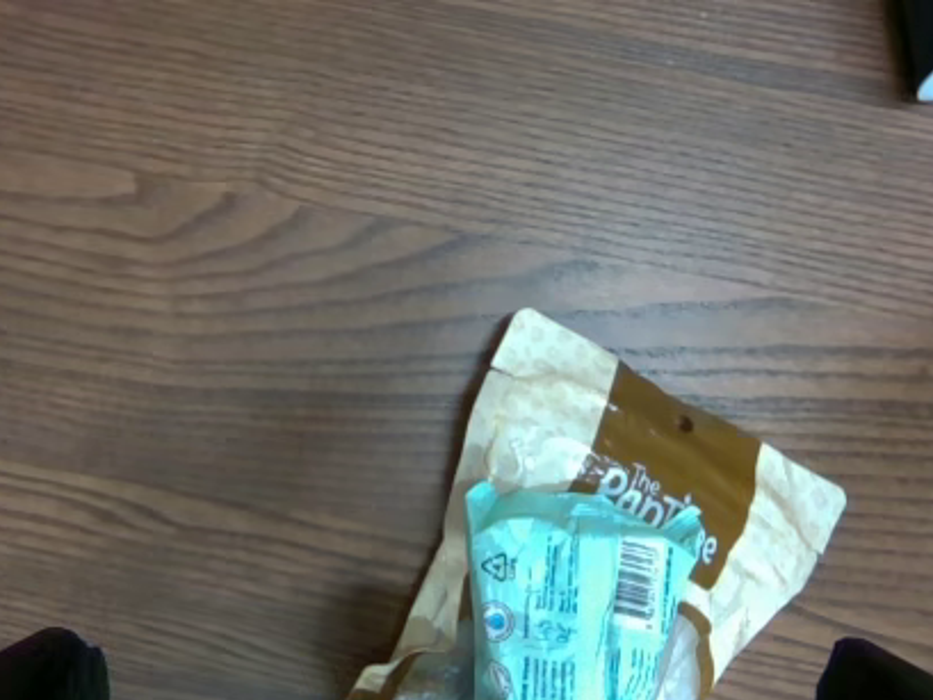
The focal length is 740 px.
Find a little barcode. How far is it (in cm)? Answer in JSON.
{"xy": [639, 562], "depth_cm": 24.4}
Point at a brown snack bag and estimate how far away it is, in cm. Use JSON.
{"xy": [578, 429], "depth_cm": 26.2}
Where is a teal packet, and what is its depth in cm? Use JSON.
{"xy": [578, 571], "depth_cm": 24.3}
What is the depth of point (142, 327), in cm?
29.6
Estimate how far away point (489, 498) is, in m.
0.26
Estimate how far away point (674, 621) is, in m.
0.27
